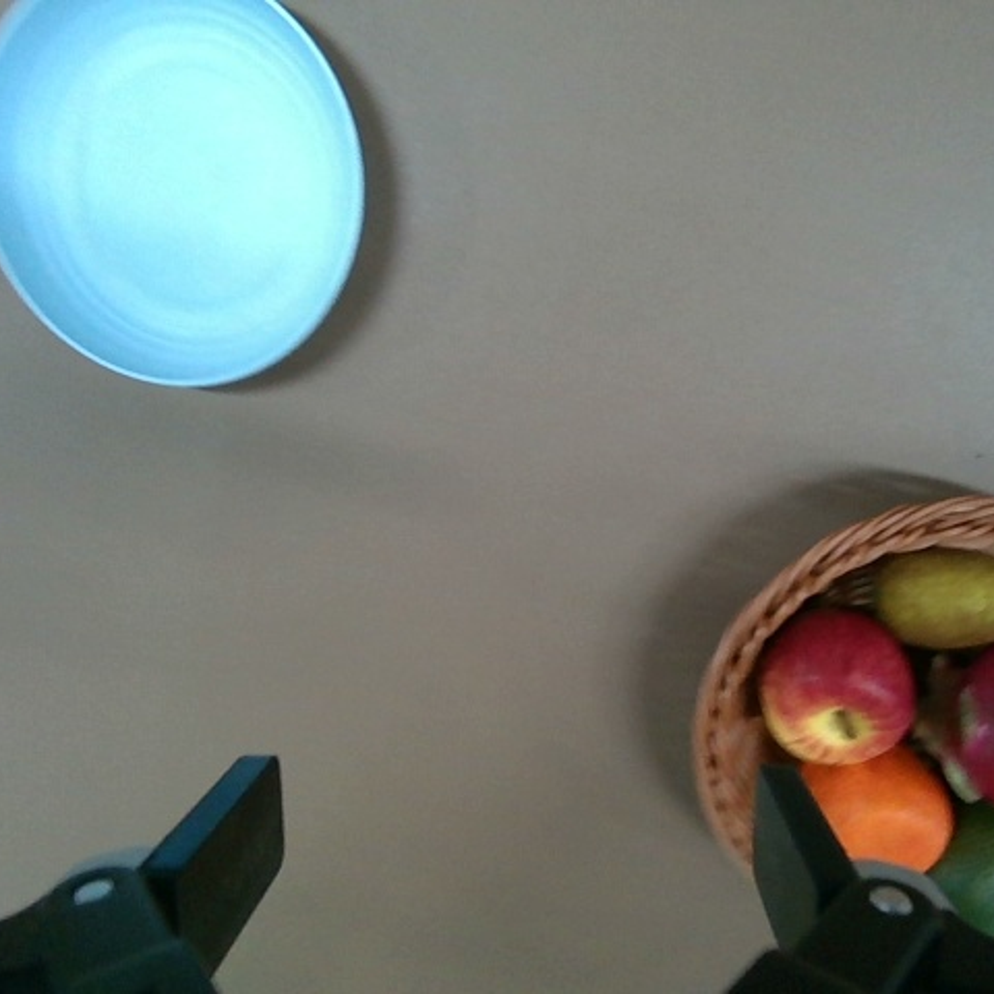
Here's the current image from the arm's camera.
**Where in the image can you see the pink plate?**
I don't see a pink plate.

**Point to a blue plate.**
<166, 187>

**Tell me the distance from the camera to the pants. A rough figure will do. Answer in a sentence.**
I can't spot any pants.

